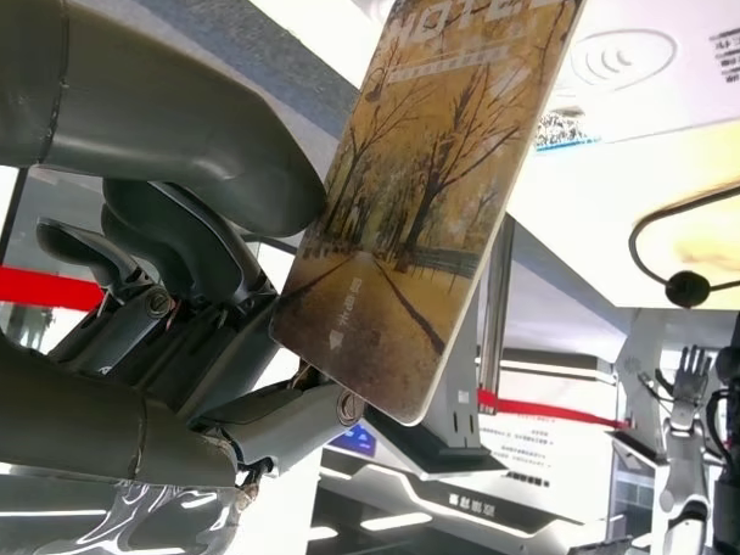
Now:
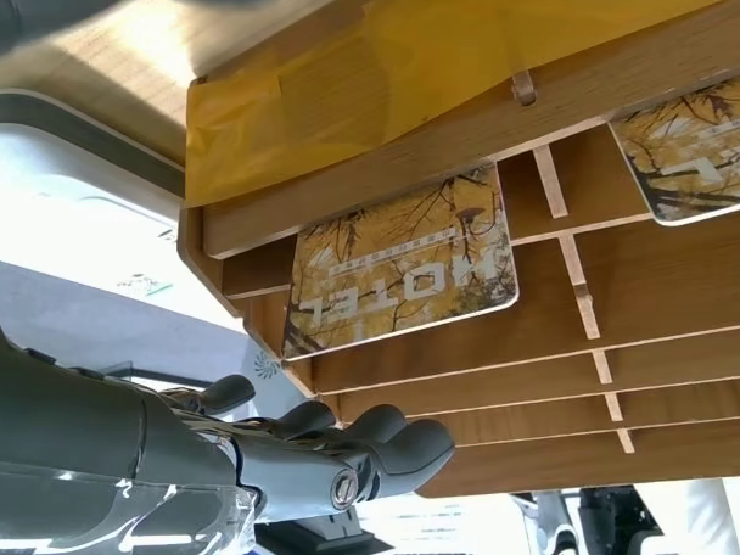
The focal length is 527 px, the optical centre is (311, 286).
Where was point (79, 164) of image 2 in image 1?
out of view
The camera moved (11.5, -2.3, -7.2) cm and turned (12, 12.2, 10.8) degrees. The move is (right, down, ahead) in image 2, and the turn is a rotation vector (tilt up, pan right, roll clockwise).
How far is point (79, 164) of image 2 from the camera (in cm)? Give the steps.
Match in image 1: out of view, so can't triangulate
Estimated depth ≈ 17.7 cm
